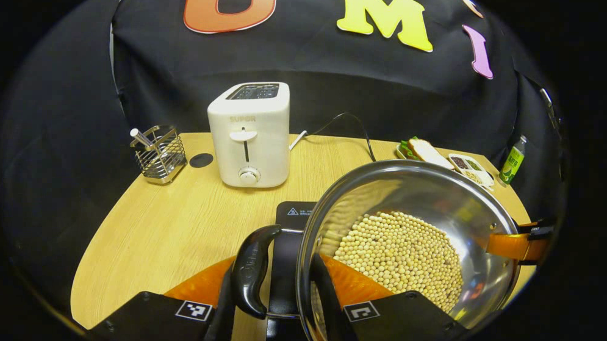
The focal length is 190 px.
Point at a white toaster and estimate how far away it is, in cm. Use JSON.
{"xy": [249, 110], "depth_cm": 22.9}
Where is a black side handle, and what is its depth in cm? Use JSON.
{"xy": [249, 266], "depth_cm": 11.4}
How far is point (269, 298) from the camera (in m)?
0.14
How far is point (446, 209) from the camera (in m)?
0.20
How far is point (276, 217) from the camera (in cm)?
22.1
